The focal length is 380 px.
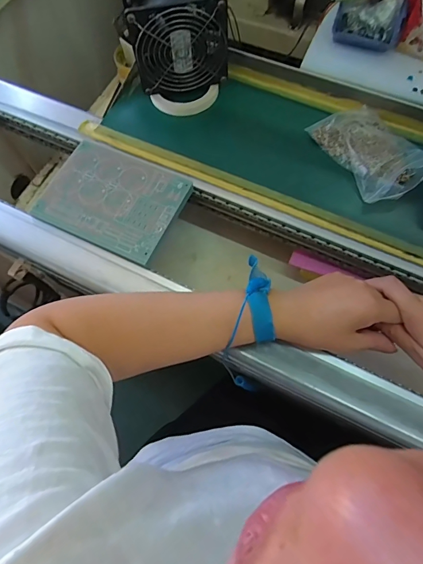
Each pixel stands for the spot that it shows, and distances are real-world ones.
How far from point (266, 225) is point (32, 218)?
29.3 centimetres

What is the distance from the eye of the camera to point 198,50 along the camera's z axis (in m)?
0.478

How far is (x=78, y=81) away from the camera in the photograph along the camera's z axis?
87.3cm

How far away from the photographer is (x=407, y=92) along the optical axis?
0.598 meters

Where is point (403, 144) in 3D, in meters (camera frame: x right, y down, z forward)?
(0.246, -0.176, 0.476)

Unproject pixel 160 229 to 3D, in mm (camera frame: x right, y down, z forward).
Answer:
(-60, -64, 456)

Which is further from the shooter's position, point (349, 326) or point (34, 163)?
point (34, 163)

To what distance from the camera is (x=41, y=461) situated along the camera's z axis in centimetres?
19.9

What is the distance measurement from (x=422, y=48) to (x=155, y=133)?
47.1 cm

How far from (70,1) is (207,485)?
946mm

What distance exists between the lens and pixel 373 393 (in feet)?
1.280

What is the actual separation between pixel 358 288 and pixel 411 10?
1.709 ft

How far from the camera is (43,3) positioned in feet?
2.443

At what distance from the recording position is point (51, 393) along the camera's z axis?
26.1 cm

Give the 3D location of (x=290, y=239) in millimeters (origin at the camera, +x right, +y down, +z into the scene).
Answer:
(100, -55, 485)

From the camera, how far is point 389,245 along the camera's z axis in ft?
1.439

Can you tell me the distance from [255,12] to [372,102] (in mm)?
501

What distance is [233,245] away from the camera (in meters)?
0.568

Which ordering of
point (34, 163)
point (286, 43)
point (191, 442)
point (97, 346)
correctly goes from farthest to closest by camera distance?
point (34, 163) > point (286, 43) > point (191, 442) > point (97, 346)

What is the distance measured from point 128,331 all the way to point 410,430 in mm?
284

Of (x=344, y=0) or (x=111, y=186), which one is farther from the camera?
(x=344, y=0)

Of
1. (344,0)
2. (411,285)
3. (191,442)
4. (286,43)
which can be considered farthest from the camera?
(286,43)

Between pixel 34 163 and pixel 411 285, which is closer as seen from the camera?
pixel 411 285
